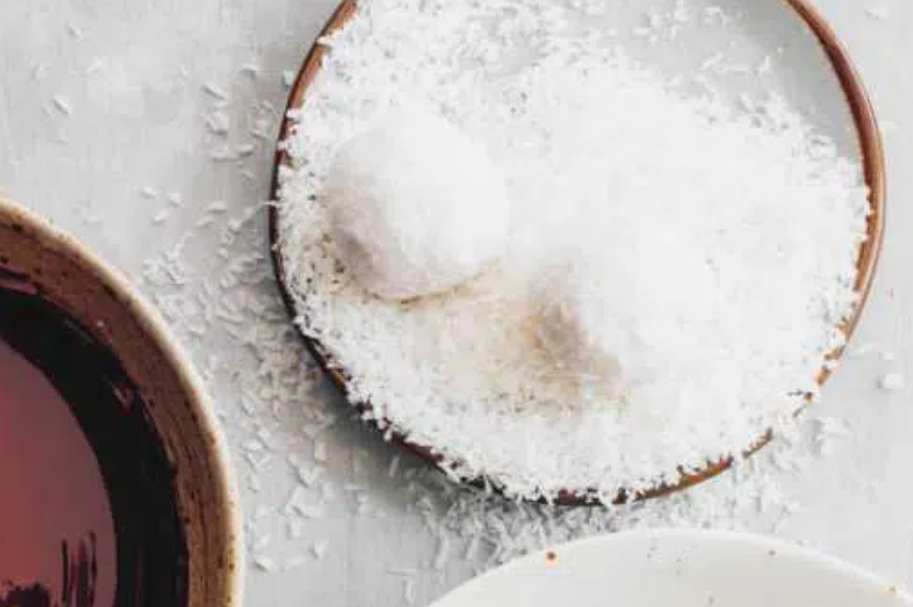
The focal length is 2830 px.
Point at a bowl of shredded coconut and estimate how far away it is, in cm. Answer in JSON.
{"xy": [577, 199], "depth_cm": 55.7}
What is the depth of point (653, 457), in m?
0.553
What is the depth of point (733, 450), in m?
0.554
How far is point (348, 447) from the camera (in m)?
0.569
